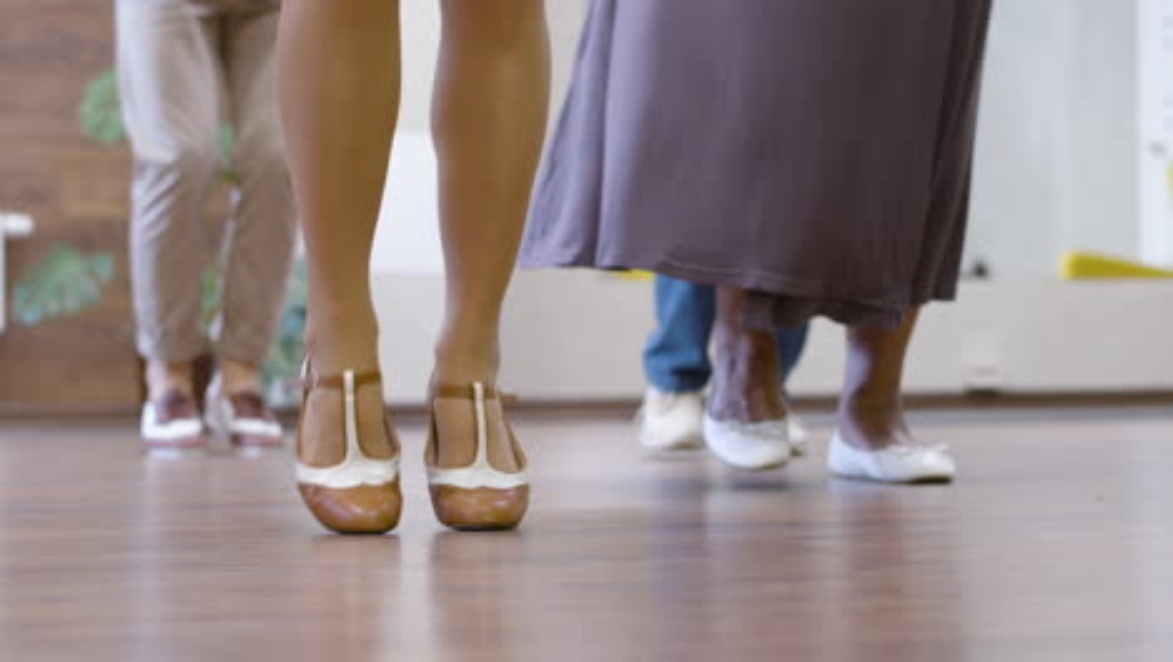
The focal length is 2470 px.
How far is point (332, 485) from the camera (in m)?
2.262
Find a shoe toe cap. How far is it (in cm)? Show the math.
Pixel: (354, 507)
Edges: (302, 497), (399, 510)
Size in pixels = √((399 - 302)² + (510 - 497)²) = 98 px
Real size ≈ 9.0 cm
Distance = focal length · real size / size in pixels = 2470 · 9.0 / 98 = 226.8 cm
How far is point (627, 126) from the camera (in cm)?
266.0
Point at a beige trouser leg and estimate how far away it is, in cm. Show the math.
Pixel: (256, 191)
Edges: (256, 11), (256, 362)
Size in pixels = 362 - 11 = 351 px
Real size ≈ 51.9 cm
Distance = focal length · real size / size in pixels = 2470 · 51.9 / 351 = 365.2 cm
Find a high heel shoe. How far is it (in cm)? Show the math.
Pixel: (354, 475)
Edges: (334, 377), (362, 532)
Size in pixels = √((362 - 334)² + (532 - 377)²) = 158 px
Real size ≈ 14.4 cm
Distance = focal length · real size / size in pixels = 2470 · 14.4 / 158 = 225.1 cm
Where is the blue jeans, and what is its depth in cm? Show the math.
Pixel: (693, 337)
Edges: (652, 334), (803, 347)
Size in pixels = √((803 - 652)² + (347 - 334)²) = 152 px
Real size ≈ 22.0 cm
Distance = focal length · real size / size in pixels = 2470 · 22.0 / 152 = 357.5 cm
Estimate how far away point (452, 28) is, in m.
2.295
